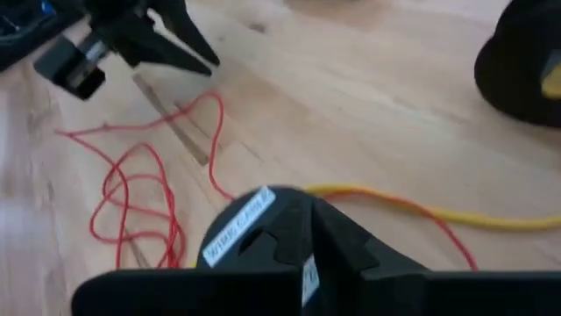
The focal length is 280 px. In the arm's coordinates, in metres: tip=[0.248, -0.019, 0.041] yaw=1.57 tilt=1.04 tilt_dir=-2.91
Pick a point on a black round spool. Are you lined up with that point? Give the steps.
Black round spool: at (514, 53)
Where the gripper would land if it went straight down: (337, 249)
Gap right in the image ≈ 0.099 m
Gap up in the image ≈ 0.067 m
Image right, in the arm's axes = (cos(yaw), sin(yaw)) = (cos(1.57), sin(1.57)) = (0.001, 1.000)
Image up, in the arm's axes = (-sin(yaw), cos(yaw)) = (-1.000, 0.001)
Move = gap right × image right + gap up × image up = 0.099 × (0.001, 1.000) + 0.067 × (-1.000, 0.001) = (-0.067, 0.099) m
New position = tip + move = (0.248, -0.019) + (-0.067, 0.099) = (0.181, 0.080) m
Length of the move = √((-0.067)² + 0.099²) = 0.120 m
Lined up (within 0.02 m)? 0.120 ≥ 0.02, so no
